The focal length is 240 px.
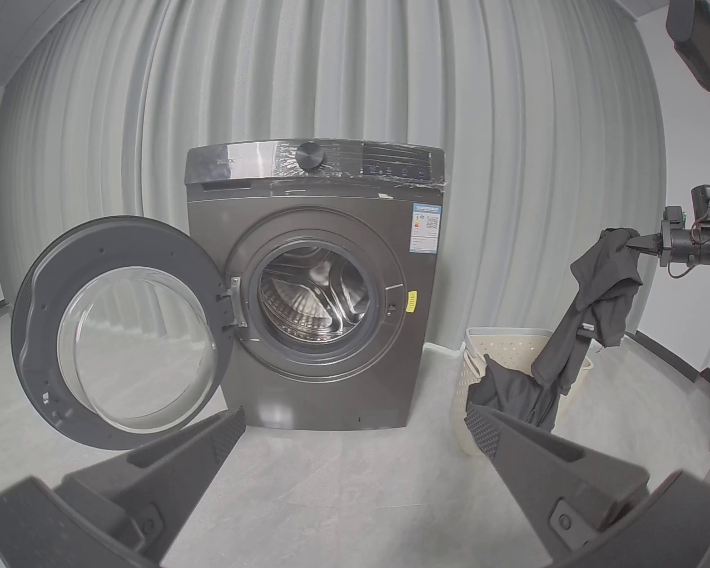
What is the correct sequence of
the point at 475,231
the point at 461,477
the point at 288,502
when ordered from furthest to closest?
the point at 475,231
the point at 461,477
the point at 288,502

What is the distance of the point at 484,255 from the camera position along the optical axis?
1085 mm

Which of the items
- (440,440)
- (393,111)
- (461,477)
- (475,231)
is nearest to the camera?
(461,477)

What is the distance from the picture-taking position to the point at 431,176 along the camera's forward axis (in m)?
0.474

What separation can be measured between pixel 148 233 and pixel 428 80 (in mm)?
1149

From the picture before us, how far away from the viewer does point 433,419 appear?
30.14 inches

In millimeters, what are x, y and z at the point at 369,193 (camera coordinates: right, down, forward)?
(32, -193, 484)

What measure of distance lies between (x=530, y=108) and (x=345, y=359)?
4.561ft

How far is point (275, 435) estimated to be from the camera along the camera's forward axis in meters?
0.670

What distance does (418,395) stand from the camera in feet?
2.935

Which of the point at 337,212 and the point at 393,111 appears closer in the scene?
the point at 337,212

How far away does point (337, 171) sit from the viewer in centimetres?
46.0

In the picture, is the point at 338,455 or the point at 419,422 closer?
the point at 338,455

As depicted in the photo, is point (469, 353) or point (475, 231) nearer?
point (469, 353)

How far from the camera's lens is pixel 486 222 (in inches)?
39.55

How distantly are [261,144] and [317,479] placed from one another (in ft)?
2.825

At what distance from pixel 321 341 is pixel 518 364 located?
2.346 feet

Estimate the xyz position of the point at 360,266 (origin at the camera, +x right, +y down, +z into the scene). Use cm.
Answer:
(1.2, -4.0, 53.8)

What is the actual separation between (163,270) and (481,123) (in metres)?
1.242

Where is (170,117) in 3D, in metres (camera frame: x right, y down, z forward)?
(-0.848, -0.778, 0.775)

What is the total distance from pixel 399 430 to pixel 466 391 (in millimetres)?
269

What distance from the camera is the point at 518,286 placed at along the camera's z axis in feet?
3.618

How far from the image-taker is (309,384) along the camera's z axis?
24.70 inches
